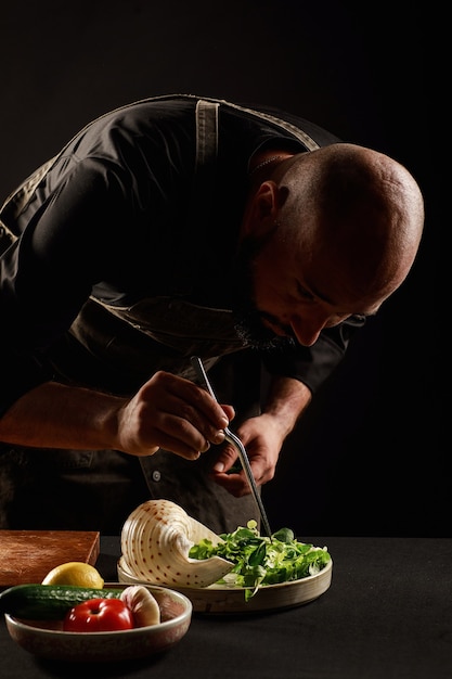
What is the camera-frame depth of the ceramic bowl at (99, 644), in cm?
139.7
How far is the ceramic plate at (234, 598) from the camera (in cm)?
163.1
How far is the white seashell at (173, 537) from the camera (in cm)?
168.8
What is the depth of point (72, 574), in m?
1.61
